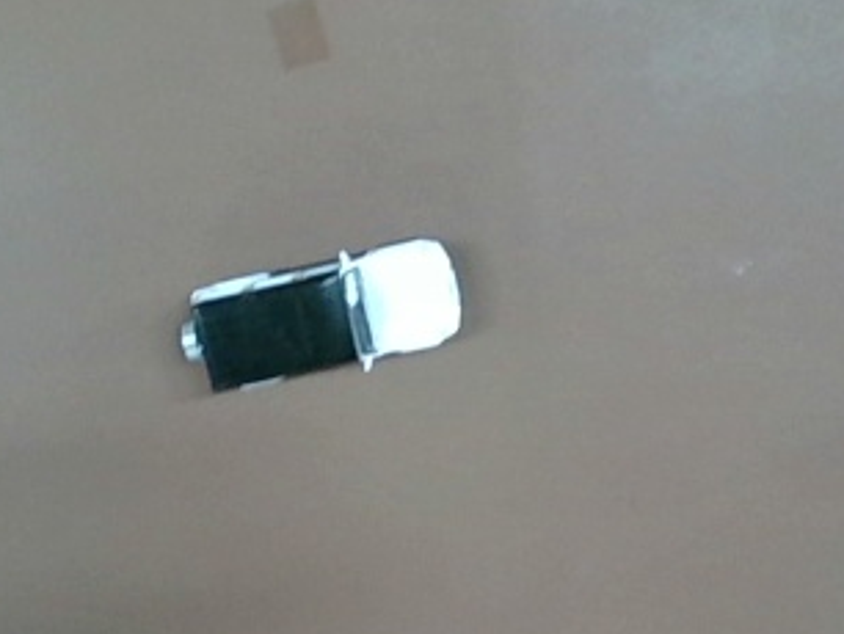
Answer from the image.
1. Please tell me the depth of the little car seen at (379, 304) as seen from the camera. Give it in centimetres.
approx. 52.1 centimetres
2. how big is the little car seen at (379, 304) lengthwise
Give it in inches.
approx. 5.4 inches
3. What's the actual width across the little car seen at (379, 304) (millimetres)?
approx. 51 millimetres
